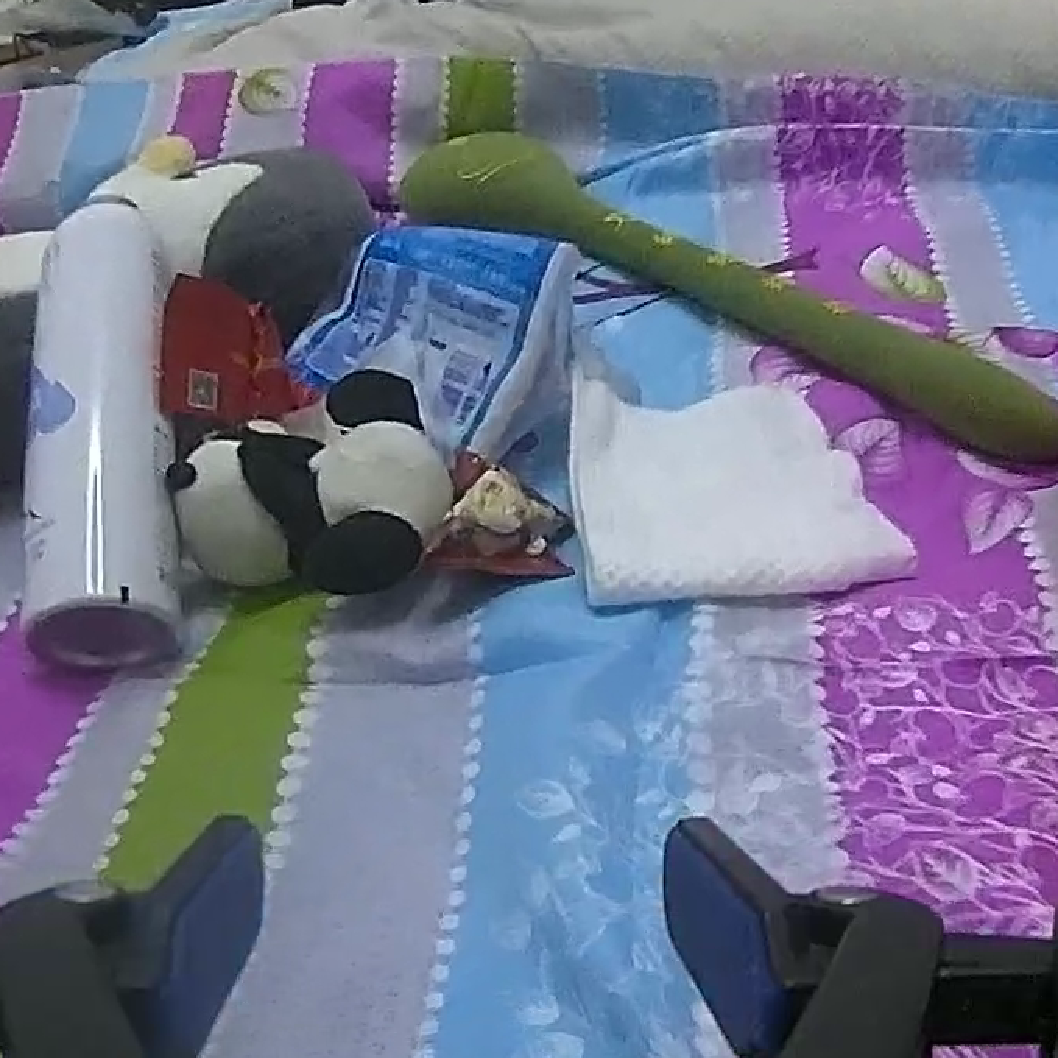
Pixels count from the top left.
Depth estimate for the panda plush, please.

410 mm

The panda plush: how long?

101 mm

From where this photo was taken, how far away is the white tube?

397 mm

